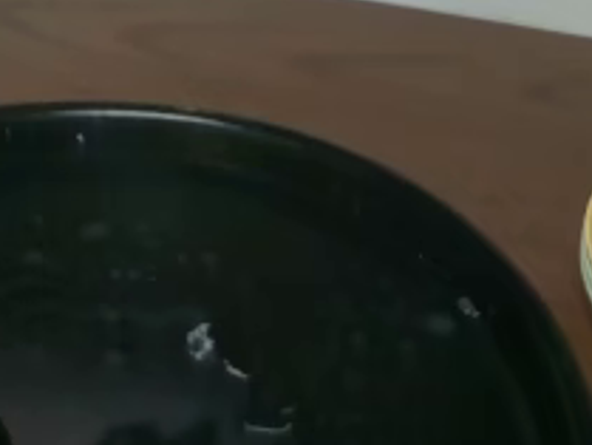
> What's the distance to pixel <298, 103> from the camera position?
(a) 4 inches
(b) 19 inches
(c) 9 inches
(b) 19 inches
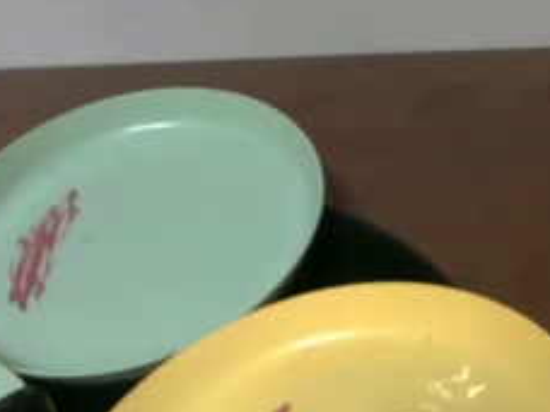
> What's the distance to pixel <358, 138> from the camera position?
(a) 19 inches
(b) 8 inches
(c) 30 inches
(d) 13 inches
(a) 19 inches
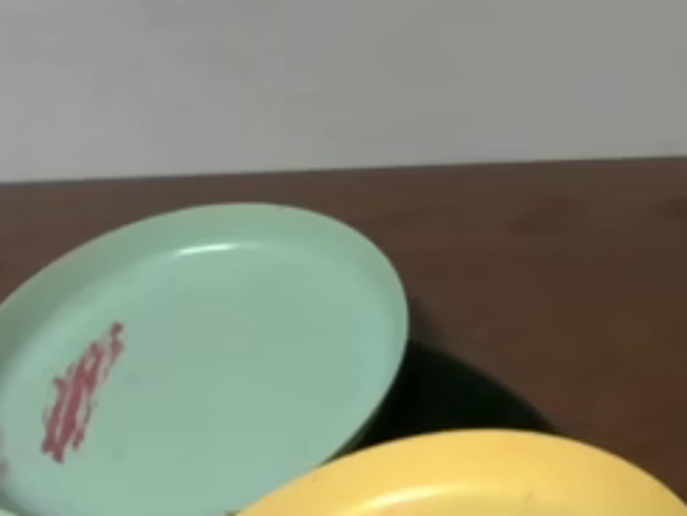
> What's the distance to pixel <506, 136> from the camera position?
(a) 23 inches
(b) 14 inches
(a) 23 inches
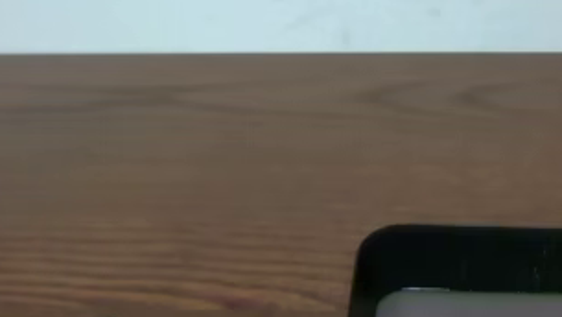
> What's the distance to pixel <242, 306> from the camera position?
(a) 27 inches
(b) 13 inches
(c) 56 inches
(b) 13 inches
